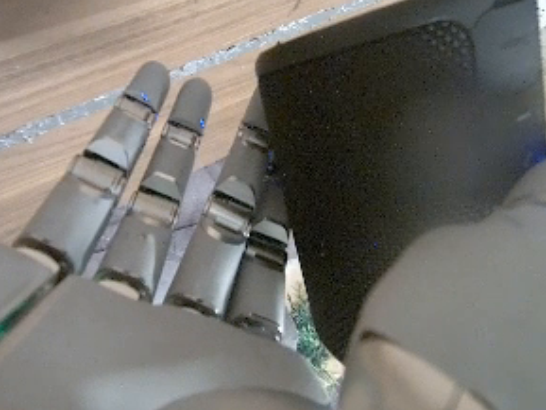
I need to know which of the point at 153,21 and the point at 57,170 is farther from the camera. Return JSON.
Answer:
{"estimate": "point at 57,170"}
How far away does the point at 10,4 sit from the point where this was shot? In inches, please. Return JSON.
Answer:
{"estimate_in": 6.6}
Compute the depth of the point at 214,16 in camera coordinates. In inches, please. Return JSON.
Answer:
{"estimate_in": 10.5}
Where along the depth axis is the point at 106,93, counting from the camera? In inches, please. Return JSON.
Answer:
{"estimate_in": 10.7}
